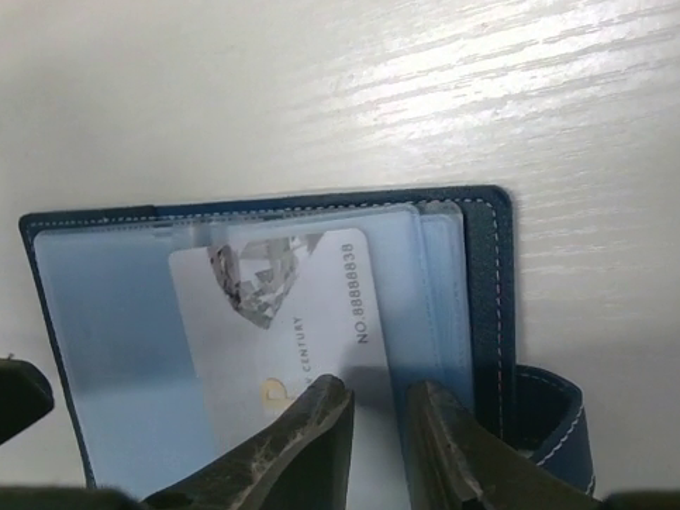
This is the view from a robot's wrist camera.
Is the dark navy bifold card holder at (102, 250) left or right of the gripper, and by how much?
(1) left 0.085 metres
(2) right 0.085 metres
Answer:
(1)
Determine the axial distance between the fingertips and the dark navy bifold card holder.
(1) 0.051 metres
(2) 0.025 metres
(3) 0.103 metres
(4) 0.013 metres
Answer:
(1)
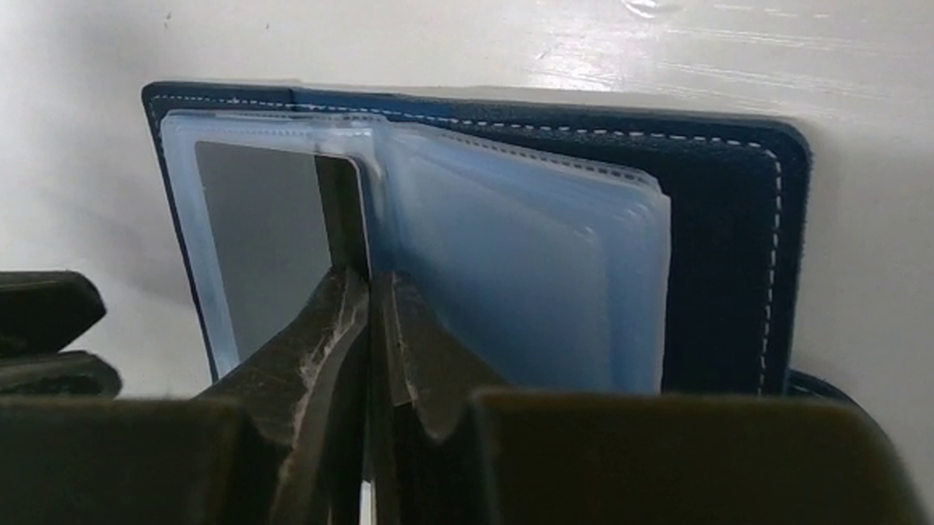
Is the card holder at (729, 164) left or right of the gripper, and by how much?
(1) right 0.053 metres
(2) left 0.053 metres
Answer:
(1)
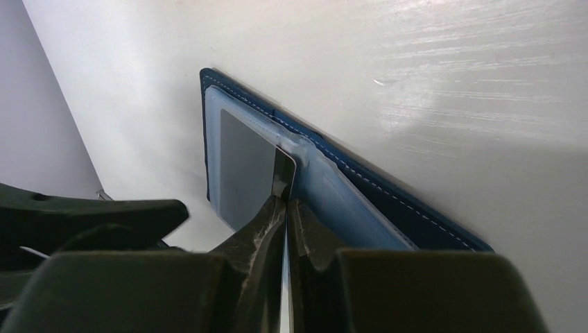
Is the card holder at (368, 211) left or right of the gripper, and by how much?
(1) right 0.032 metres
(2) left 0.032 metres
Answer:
(1)
